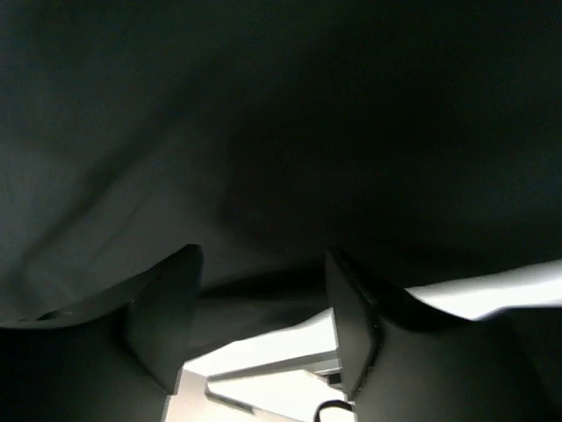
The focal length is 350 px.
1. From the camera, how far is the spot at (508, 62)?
about 9.3 centimetres
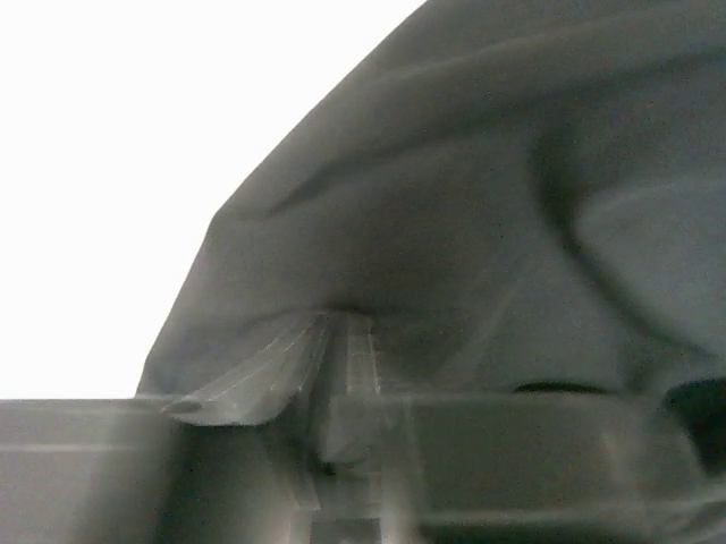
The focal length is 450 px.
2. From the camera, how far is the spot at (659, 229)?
about 12.3 centimetres
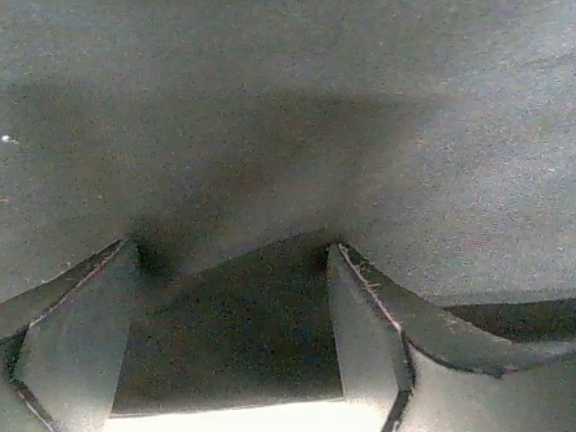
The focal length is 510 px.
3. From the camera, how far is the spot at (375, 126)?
about 12.5 centimetres
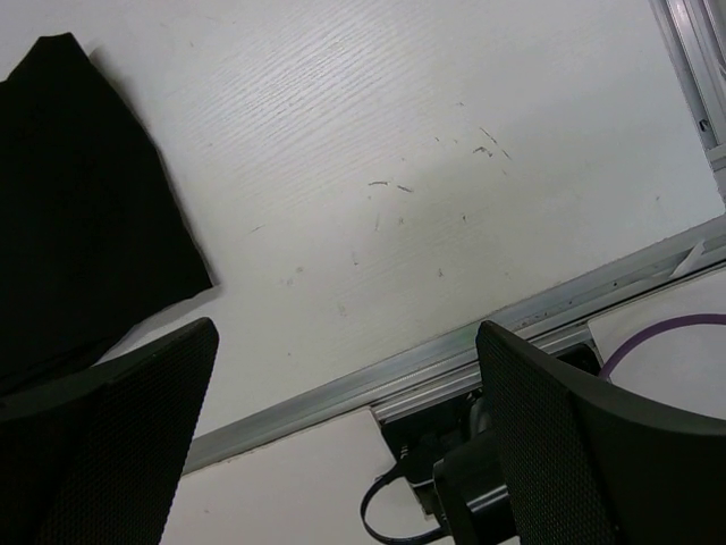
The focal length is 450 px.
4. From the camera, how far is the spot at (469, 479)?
about 27.5 centimetres
